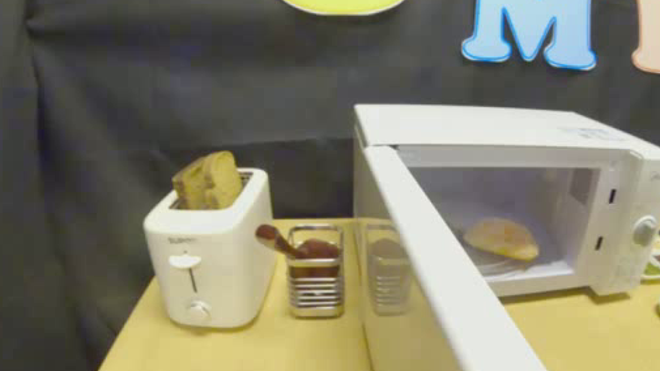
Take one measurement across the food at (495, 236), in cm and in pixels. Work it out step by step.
Real size ≈ 11.6 cm
Opposite edges: (468, 229), (538, 247)
Size in the image = sqrt((538 - 468)^2 + (247 - 229)^2) = 72 px
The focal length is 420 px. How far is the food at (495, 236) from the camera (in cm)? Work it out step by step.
Distance from the camera = focal length * real size / size in the image = 420 * 11.6 / 72 = 67.7 cm
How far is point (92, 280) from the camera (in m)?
0.758
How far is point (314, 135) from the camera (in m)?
0.784
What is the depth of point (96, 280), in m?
0.762
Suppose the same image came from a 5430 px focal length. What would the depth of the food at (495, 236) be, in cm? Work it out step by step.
Distance from the camera = focal length * real size / size in the image = 5430 * 11.6 / 72 = 874.8 cm
